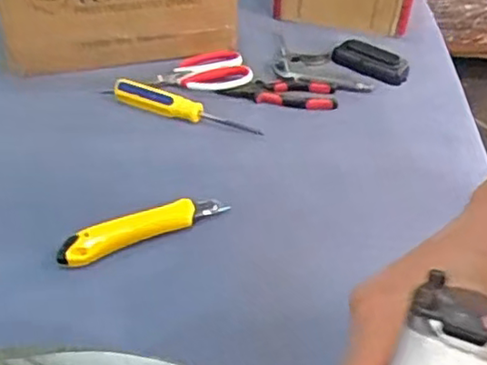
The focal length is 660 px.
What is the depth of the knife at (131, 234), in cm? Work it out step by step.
Opposite edges: (56, 261), (217, 200)
Physical size parallel to the image plane ≈ 16.9 cm
Size in pixels = √((217 - 56)² + (261 - 200)²) = 172 px
Depth = focal length · physical size / size in pixels = 660 · 16.9 / 172 = 64.8 cm
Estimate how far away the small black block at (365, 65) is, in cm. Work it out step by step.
Opposite edges: (334, 48), (408, 75)
Physical size parallel to the image plane ≈ 11.1 cm
Size in pixels = √((408 - 334)² + (75 - 48)²) = 79 px
Depth = focal length · physical size / size in pixels = 660 · 11.1 / 79 = 92.7 cm
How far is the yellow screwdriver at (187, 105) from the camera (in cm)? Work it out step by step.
Opposite edges: (113, 87), (262, 134)
Physical size parallel to the image plane ≈ 19.0 cm
Size in pixels = √((262 - 113)² + (134 - 87)²) = 156 px
Depth = focal length · physical size / size in pixels = 660 · 19.0 / 156 = 80.4 cm
